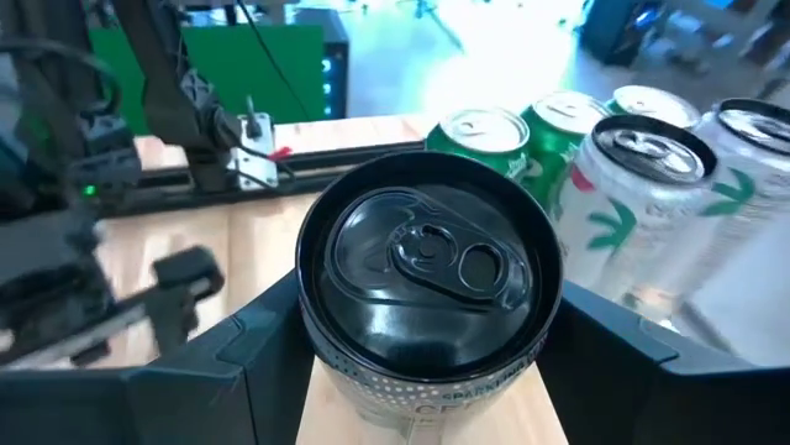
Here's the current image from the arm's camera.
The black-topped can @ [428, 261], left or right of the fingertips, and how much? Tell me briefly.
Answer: Maybe 3 mm left.
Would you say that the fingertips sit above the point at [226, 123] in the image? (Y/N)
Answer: N.
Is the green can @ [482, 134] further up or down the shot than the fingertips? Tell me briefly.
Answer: The green can @ [482, 134] is further up in the shot.
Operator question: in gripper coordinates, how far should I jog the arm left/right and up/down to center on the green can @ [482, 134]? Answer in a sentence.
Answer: Shift 42 mm right and 22 mm up.
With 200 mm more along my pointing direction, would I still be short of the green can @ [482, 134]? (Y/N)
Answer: N.
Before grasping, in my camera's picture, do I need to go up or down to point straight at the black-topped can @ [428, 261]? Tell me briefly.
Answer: Up in the wrist-cam view.
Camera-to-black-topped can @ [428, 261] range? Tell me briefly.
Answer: Roughly 82 mm from the viewpoint.
